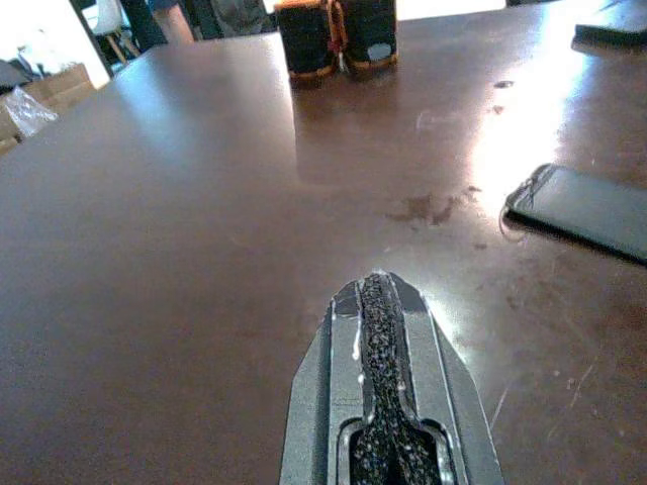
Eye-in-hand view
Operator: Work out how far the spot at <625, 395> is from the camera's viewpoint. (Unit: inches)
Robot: about 6.6 in
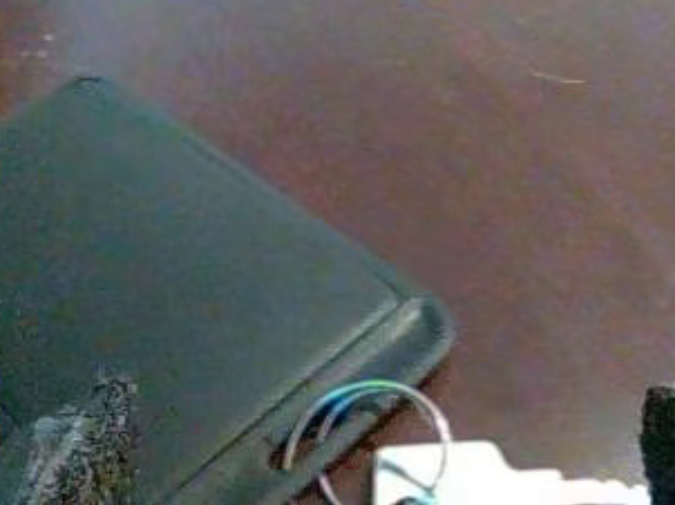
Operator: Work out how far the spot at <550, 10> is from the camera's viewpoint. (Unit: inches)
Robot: about 8.1 in
